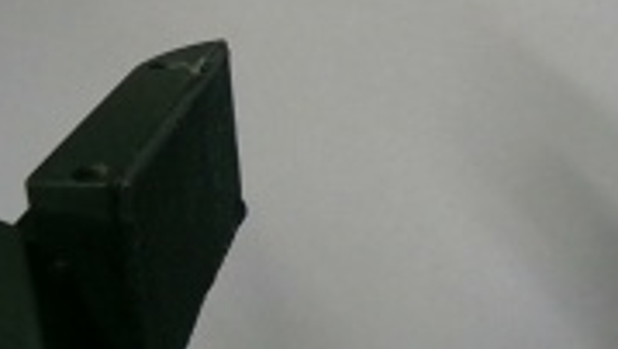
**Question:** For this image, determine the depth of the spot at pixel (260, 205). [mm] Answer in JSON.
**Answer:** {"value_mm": 182}

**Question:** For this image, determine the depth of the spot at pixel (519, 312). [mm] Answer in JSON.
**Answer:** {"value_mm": 144}

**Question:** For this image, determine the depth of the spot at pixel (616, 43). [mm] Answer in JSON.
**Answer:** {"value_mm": 156}

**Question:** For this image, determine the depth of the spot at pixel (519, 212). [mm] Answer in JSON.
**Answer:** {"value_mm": 151}

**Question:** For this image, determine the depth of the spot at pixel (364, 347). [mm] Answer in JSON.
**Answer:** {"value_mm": 156}

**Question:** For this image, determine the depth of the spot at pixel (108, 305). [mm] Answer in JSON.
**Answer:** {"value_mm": 77}

